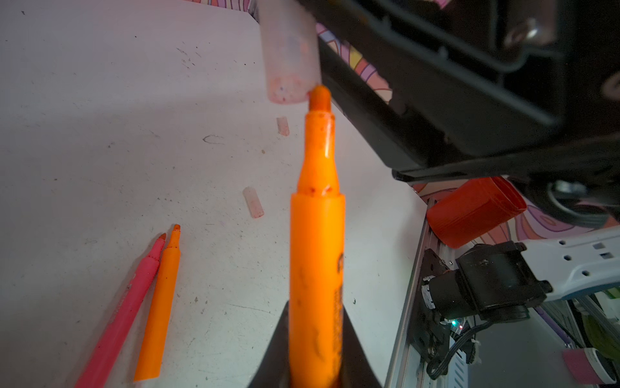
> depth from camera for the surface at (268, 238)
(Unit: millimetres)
approx. 280 millimetres
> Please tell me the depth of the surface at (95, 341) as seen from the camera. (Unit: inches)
approx. 6 inches
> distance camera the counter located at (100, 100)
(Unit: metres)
approx. 0.26 metres
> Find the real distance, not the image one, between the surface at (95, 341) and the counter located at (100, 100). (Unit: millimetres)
approx. 244 millimetres
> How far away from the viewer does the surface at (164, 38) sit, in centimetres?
approx. 37 centimetres
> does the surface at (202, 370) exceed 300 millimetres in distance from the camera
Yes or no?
no
